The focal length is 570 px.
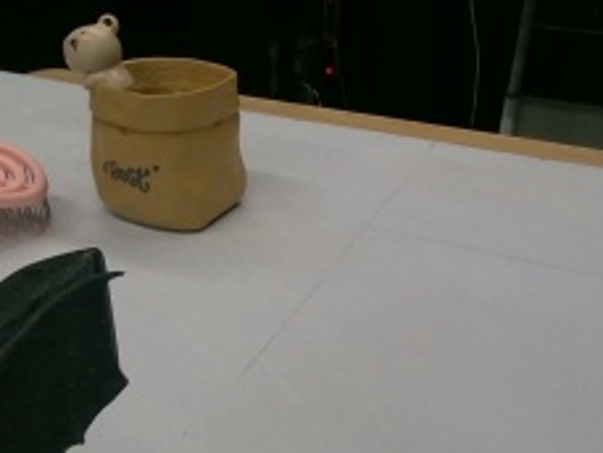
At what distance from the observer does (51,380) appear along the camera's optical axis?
0.235ft

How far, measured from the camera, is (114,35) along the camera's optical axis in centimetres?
29.6

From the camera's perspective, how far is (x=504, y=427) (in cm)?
19.3

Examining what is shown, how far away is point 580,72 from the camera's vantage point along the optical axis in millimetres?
1564

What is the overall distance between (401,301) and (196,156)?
0.421 feet

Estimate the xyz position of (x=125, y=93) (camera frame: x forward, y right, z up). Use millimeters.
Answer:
(286, -84, 64)

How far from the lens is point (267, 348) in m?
0.233

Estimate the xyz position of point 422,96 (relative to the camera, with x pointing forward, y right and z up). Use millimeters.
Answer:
(1733, 371, 395)

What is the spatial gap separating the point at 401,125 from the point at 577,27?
4.180 ft

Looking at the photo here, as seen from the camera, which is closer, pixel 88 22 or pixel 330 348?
pixel 330 348

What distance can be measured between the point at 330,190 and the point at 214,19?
1296 mm

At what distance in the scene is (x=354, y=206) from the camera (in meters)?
0.345

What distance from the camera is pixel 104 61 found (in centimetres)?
29.5

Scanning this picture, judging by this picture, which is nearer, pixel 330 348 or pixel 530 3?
pixel 330 348

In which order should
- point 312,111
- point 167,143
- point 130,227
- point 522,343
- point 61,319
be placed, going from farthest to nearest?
point 312,111, point 130,227, point 167,143, point 522,343, point 61,319

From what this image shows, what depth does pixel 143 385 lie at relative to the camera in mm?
217

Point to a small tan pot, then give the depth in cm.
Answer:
(169, 140), 29.2 cm

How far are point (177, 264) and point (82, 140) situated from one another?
0.662ft
